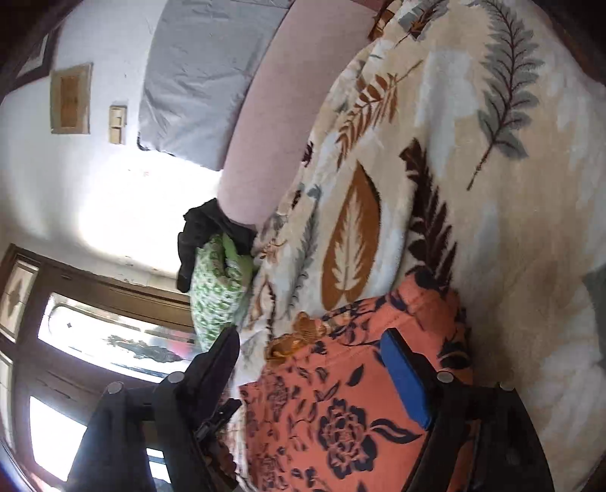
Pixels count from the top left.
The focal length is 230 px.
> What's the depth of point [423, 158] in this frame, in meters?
about 0.159 m
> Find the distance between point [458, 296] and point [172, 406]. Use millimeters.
about 153 mm
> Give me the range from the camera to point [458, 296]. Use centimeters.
about 12.0 cm
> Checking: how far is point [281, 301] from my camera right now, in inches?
about 17.1 in
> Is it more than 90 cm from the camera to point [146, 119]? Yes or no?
no
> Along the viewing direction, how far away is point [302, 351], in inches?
about 10.2 in
